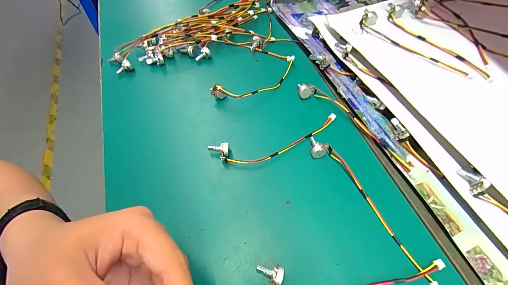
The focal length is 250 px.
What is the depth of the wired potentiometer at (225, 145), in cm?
29.3
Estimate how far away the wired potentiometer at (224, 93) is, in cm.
34.2
